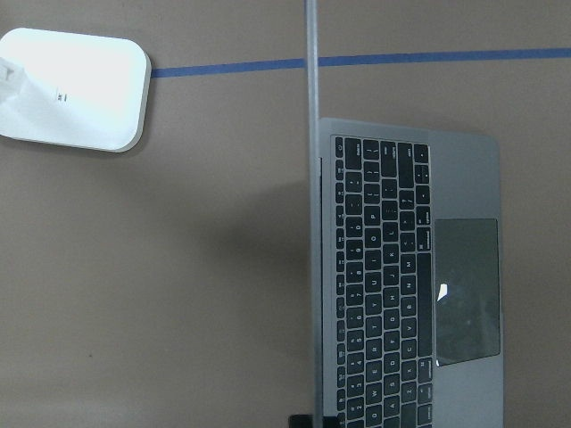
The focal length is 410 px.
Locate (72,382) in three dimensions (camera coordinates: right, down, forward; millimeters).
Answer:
(-235, 185, 456)

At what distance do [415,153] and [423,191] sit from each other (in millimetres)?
39

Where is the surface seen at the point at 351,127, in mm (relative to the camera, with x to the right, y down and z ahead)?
(66, -88, 415)

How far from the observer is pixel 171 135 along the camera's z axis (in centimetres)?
45.5

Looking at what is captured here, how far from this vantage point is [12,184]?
0.466 metres

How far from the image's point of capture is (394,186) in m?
0.418

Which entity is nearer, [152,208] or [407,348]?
[407,348]

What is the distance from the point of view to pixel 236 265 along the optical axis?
1.462ft

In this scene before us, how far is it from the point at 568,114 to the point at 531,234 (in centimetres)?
13.0

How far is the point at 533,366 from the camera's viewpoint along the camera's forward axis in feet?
1.377

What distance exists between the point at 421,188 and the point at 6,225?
45.7 cm

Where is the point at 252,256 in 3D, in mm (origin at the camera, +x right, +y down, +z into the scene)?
(-35, 44, 444)

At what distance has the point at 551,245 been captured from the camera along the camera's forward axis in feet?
1.384

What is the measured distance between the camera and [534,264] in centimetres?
42.3

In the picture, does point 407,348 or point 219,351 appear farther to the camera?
point 219,351

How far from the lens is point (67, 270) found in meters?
0.459

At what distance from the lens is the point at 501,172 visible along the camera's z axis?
42.8 cm

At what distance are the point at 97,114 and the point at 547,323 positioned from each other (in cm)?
52.1

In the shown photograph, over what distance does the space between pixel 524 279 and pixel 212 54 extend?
1.330ft

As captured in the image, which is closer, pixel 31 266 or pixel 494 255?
pixel 494 255

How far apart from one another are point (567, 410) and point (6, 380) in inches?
23.64
